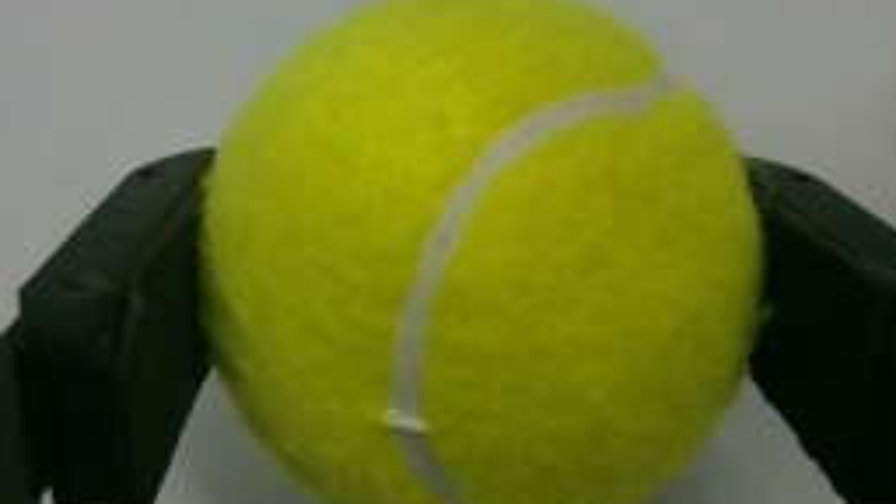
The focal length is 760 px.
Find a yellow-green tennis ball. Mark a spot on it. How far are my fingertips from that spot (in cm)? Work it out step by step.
Where the fingertips would meet: pixel (461, 200), depth ≈ 11.2 cm
Yellow-green tennis ball: pixel (481, 239), depth ≈ 6.8 cm
Ahead = object depth - fingertip depth = 6.8 - 11.2 = -4.4 cm
Right of the fingertips ≈ -0.2 cm
Down from the fingertips ≈ 0.1 cm
Distance = √(ahead² + right² + down²) = √((-4.4)² + (-0.2)² + 0.1²) = 4.4 cm
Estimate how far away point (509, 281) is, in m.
0.07
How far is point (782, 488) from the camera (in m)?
0.12
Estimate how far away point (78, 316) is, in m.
0.07
